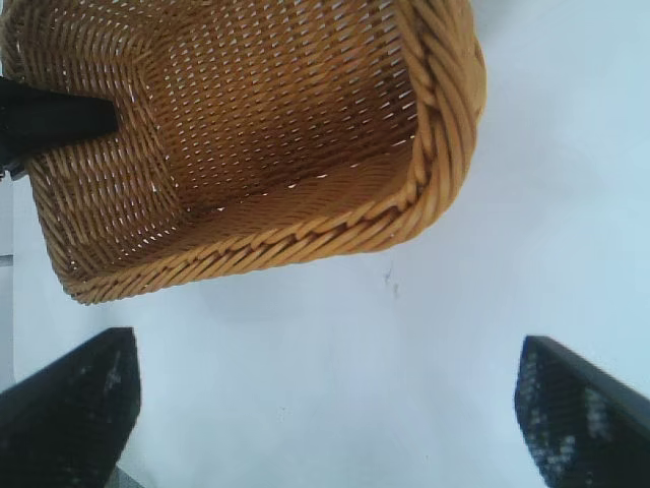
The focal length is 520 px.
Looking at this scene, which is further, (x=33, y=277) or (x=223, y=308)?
(x=33, y=277)

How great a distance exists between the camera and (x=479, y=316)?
0.922 feet

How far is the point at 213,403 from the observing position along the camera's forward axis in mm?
435

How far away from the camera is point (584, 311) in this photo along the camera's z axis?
253 millimetres

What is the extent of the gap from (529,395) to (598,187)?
0.165 metres

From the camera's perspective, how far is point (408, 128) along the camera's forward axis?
0.299 m

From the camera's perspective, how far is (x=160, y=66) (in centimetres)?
38.3

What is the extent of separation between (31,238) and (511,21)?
59.5 centimetres

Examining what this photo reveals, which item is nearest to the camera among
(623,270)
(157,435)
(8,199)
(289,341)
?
(623,270)

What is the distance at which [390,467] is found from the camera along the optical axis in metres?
0.329

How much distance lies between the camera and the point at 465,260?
28.3 cm

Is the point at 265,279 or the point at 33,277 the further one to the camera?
the point at 33,277

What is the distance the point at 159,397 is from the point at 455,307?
1.045 feet

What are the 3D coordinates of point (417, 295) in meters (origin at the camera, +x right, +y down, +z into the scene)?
(0.051, 0.033, 0.303)

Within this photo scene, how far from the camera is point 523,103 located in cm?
26.1

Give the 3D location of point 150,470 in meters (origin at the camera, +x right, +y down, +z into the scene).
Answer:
(-0.174, 0.222, 0.505)

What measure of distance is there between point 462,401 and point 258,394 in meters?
0.169

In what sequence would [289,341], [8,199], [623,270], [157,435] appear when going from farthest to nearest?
[8,199]
[157,435]
[289,341]
[623,270]

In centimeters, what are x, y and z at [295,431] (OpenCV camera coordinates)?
(-2.6, 13.9, 37.9)

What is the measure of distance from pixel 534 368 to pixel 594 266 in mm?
160

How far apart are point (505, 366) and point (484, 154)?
113mm

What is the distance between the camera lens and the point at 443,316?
0.965 ft

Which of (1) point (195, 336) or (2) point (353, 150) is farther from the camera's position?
(1) point (195, 336)
